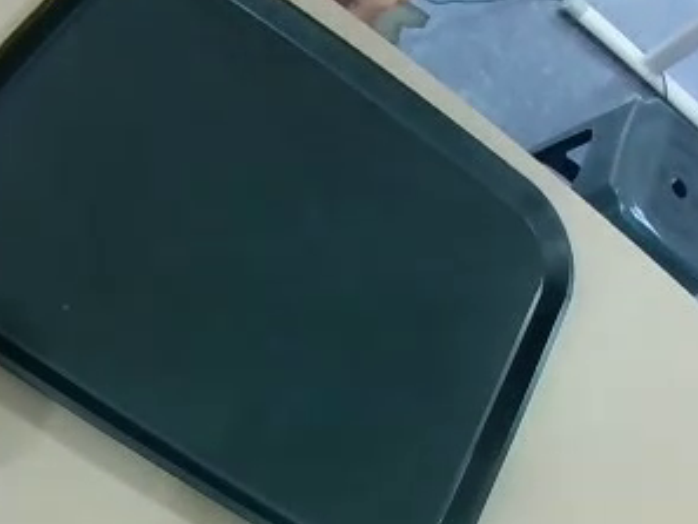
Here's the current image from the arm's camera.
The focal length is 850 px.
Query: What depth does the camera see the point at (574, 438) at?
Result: 0.50 meters, roughly.
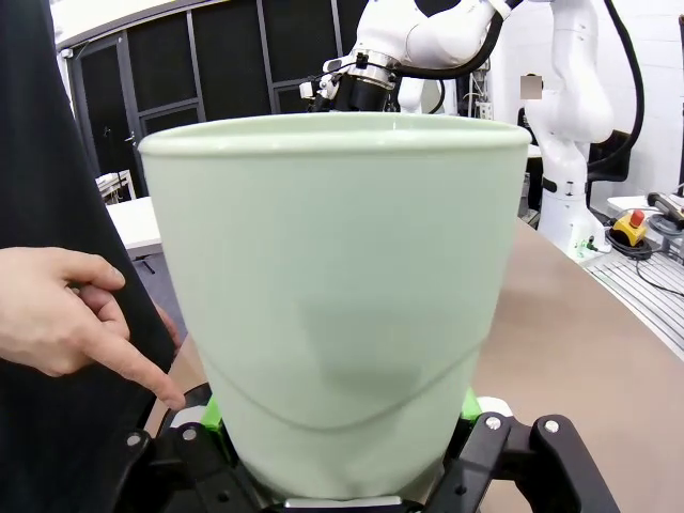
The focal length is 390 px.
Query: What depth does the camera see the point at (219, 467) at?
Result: 0.08 meters, roughly.
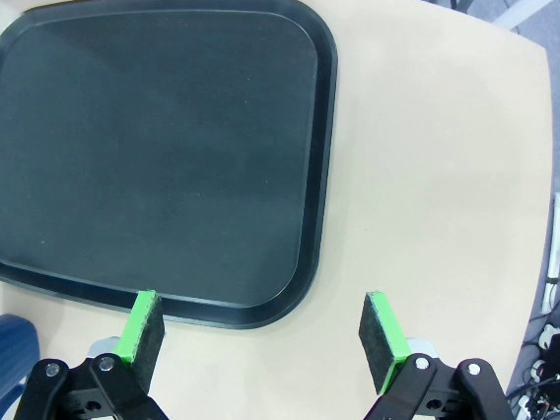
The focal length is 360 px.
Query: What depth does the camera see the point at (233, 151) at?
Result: 0.27 meters, roughly.
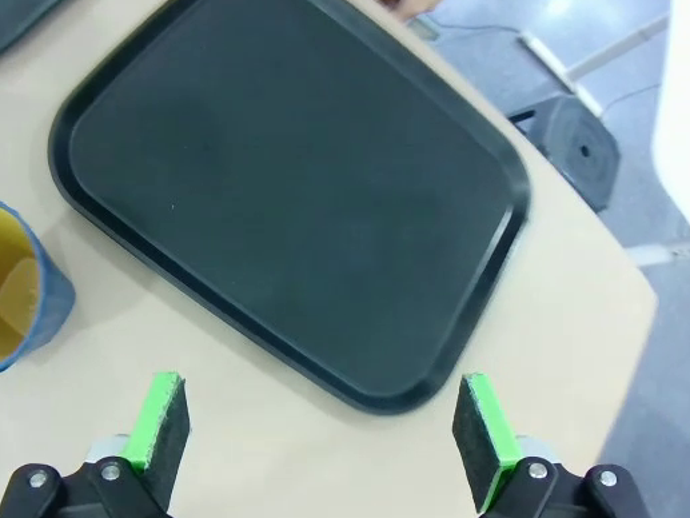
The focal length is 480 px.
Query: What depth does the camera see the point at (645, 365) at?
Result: 1.64 meters, roughly.
